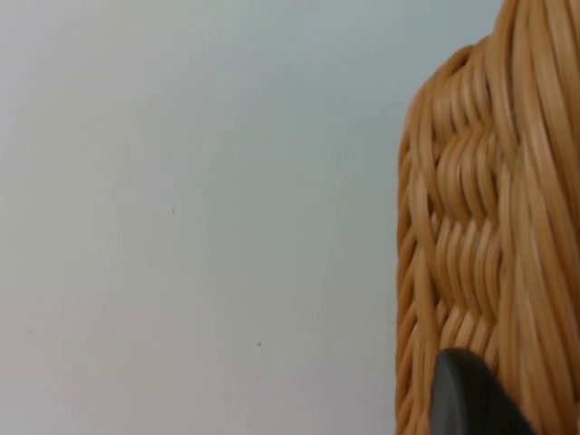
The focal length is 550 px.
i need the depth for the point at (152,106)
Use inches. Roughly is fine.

10 inches

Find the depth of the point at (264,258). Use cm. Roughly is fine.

25 centimeters

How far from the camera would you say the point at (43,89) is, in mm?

224 millimeters

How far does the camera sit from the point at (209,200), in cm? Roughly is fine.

25 centimeters

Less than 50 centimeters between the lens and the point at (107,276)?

Yes

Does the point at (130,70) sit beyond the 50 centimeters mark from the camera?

No

